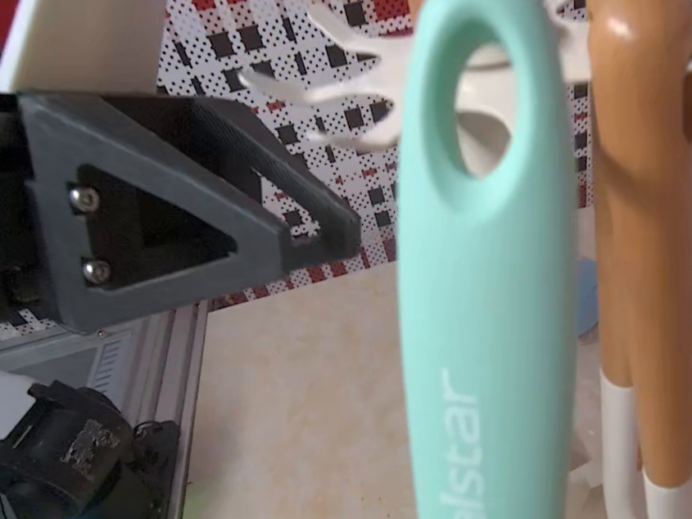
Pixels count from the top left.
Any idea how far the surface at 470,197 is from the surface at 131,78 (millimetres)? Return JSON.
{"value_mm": 192}
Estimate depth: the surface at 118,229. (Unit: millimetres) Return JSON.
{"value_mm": 198}
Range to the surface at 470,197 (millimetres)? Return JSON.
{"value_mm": 63}
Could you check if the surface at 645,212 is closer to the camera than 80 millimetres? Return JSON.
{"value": false}
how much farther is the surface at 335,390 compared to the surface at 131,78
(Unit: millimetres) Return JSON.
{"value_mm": 387}
